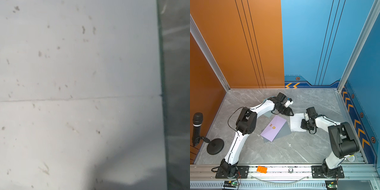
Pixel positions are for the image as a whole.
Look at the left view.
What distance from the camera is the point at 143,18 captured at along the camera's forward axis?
0.077m

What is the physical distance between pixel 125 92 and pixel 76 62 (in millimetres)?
26

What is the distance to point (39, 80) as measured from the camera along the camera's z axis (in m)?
0.103

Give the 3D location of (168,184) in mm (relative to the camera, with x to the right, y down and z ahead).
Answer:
(32, 36, 87)

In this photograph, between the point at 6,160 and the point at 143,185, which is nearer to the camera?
the point at 143,185

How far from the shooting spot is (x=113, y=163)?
0.315 ft

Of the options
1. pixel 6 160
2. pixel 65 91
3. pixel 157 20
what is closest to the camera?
pixel 157 20

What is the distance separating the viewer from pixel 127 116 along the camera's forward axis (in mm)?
88

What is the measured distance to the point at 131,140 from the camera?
0.295 feet

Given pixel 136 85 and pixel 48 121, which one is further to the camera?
pixel 48 121

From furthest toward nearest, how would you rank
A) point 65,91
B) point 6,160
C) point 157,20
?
point 6,160 → point 65,91 → point 157,20

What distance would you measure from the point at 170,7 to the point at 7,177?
0.423ft

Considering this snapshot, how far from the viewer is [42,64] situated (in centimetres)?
10.0

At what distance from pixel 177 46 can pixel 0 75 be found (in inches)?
3.65

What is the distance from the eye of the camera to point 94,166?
0.330 feet

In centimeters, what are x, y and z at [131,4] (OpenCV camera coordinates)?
(1.4, -3.3, 7.8)

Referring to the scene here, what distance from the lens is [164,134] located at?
83 millimetres

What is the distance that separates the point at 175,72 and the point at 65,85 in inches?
1.96

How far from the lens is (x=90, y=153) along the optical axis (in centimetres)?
10.0

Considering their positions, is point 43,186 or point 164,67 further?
point 43,186

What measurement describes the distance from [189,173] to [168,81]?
3.7cm

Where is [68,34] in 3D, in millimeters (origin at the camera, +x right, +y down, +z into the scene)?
(-12, -26, 91)

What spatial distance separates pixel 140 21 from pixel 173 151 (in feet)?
0.167
